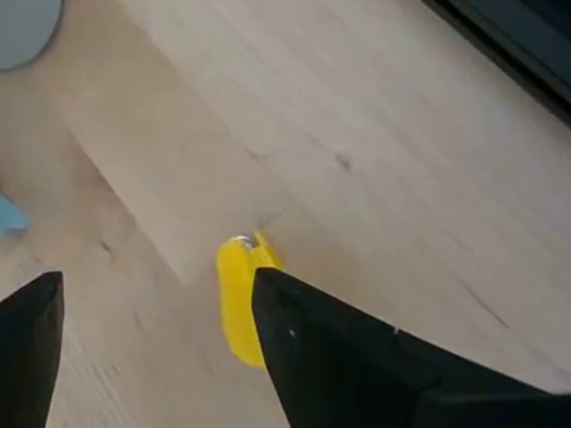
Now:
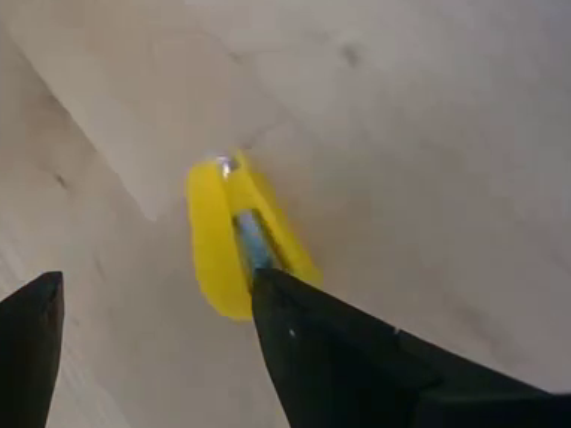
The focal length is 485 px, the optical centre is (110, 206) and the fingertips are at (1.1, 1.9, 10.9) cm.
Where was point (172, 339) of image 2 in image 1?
[199, 385]
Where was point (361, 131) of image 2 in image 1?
[354, 220]
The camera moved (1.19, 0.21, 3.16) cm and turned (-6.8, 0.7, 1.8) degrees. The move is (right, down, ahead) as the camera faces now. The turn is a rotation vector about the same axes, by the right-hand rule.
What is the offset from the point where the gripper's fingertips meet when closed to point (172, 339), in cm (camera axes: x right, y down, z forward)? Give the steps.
In image 1: (199, 385)
Lens distortion: small
Corrected for the turn = (199, 385) rotated by (6.8, -0.7, -1.8) degrees = (194, 319)
Disparity in x = 194 - 172 = 22 px
Pixels from centre = 194 - 110 = 84 px
Depth = (focal length · move right - pixels from centre · move ahead) / disparity = (485 · 1.19 - 84 · 3.16) / 22 = (577.15 - 265.44) / 22 = 311.71 / 22 = 14.2 cm
Right of the camera = (x - centre x) · depth / focal length = (172 - 110) · 14.2 / 485 = 1.8 cm
Down from the camera = (y - centre y) · depth / focal length = (339 - 206) · 14.2 / 485 = 3.9 cm
From the fingertips = (right, down, depth) - fingertips = (1.8, 3.9, 14.2) - (1.1, 1.9, 10.9) = (0.7, 2.0, 3.3) cm
Would closing now pinch that exact spot? no
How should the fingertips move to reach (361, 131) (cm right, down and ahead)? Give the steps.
In image 1: (354, 220)
Lens distortion: small
Corrected for the turn = (354, 220) rotated by (6.8, -0.7, -1.8) degrees = (347, 155)
Disparity in y = 155 - 131 = 24 px
Pixels from centre = 155 - 206 = -51 px
Depth = (focal length · move down - pixels from centre · move ahead) / disparity = (485 · 0.21 - (-51) · 3.16) / 24 = (101.85 - (-161.16)) / 24 = 263.01 / 24 = 11.0 cm
Right of the camera = (x - centre x) · depth / focal length = (361 - 110) · 11.0 / 485 = 5.7 cm
Down from the camera = (y - centre y) · depth / focal length = (131 - 206) · 11.0 / 485 = -1.7 cm
From the fingertips = (right, down, depth) - fingertips = (5.7, -1.7, 11.0) - (1.1, 1.9, 10.9) = (4.6, -3.6, 0.1) cm
Would closing now pinch that exact spot? no
